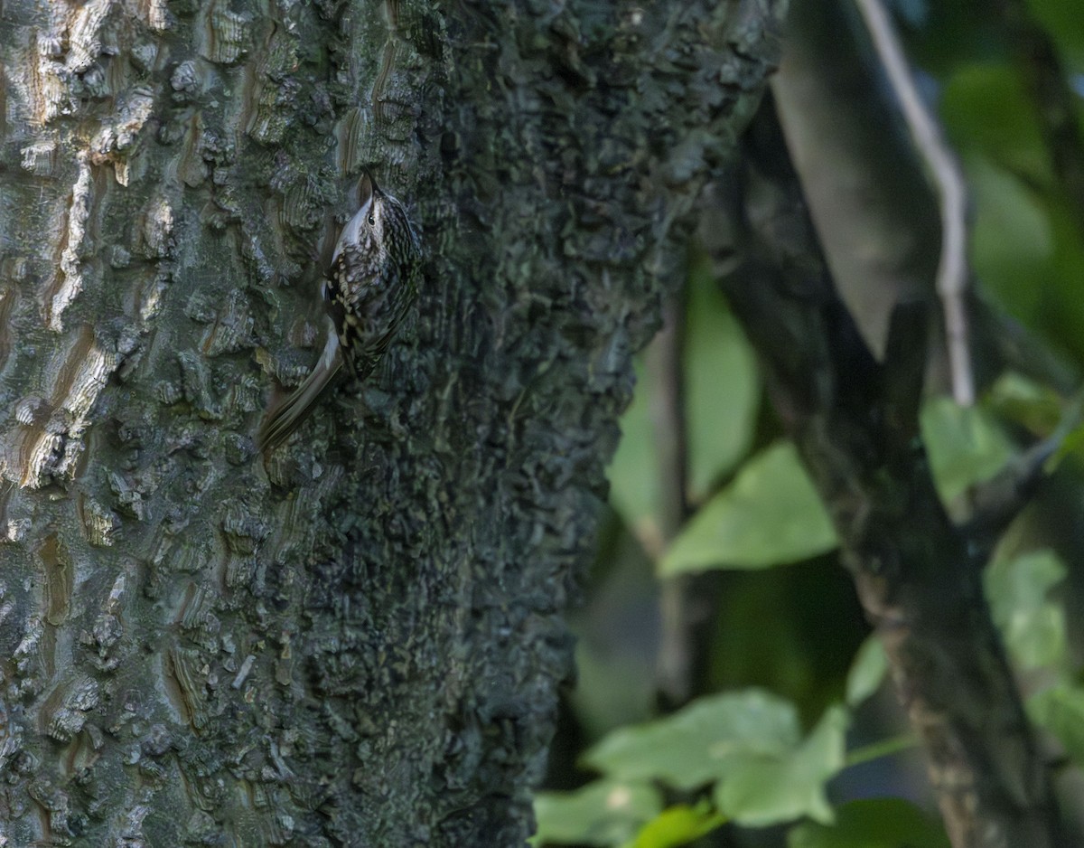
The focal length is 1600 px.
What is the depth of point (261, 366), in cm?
65.6
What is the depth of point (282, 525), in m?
0.676
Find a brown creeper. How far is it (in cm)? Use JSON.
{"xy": [358, 302], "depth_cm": 65.4}
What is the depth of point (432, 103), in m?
0.698
